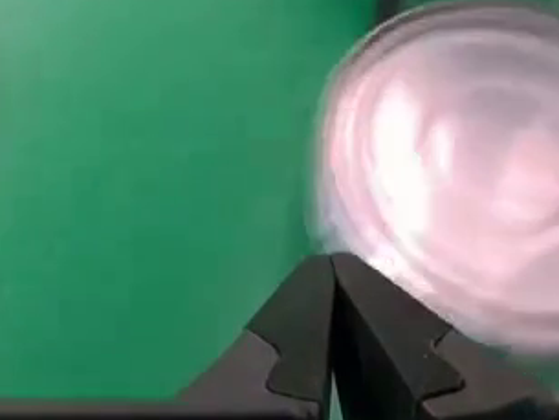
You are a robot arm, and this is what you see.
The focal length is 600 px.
- Work out how far the point at (4,191) is from the camera's viewpoint. Use cm.
- 15.4 centimeters.
- So how much further back is the point at (176,68) than the point at (552,217), then? Use cm.
- 4.8 centimeters.
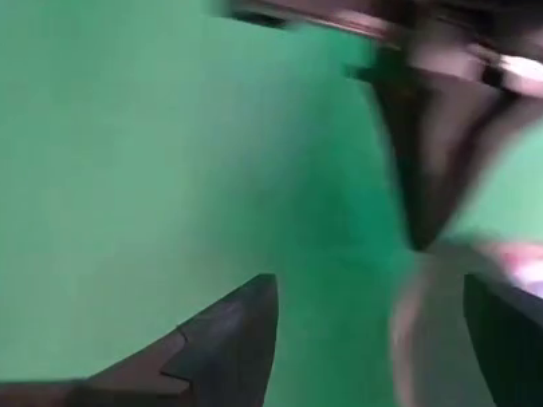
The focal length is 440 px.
- Work out how far the point at (405,35) is from the camera's viewpoint. Use cm.
- 13.7 centimeters.
- So how much further back is the point at (330,56) than the point at (305,388), then? Use cm.
- 9.1 centimeters.
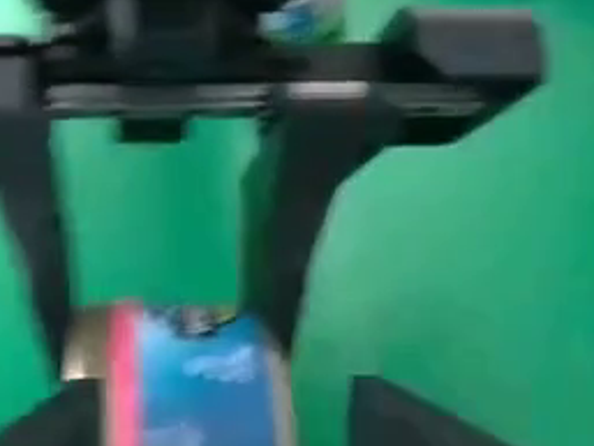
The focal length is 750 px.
- Work out how far the point at (190,174) is from the camera's viewpoint. Use cm.
- 32.7 centimeters.
- So how much further back is the point at (486,144) than the point at (260,102), then? Use cm.
- 13.4 centimeters.
